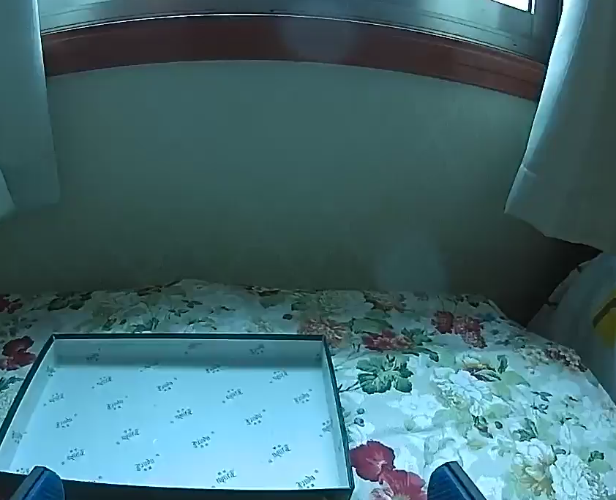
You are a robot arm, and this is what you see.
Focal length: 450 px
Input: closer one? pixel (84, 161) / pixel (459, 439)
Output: pixel (459, 439)
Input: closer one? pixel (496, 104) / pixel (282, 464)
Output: pixel (282, 464)
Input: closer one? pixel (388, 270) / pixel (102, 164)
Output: pixel (102, 164)
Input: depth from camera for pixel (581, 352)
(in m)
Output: 0.653
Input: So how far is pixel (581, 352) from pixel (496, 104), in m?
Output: 0.436
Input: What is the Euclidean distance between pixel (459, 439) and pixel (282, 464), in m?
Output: 0.191
